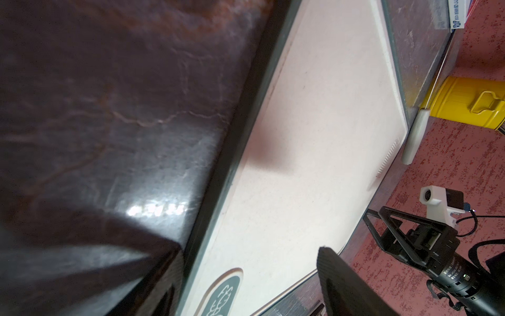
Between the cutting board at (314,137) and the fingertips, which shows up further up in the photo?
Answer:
The cutting board at (314,137) is further up in the photo.
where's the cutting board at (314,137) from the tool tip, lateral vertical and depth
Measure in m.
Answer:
0.044 m right, 0.044 m up and 0.052 m forward to reach the cutting board at (314,137).
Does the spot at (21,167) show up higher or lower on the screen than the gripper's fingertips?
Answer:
In the picture, the spot at (21,167) appears higher than the gripper's fingertips.
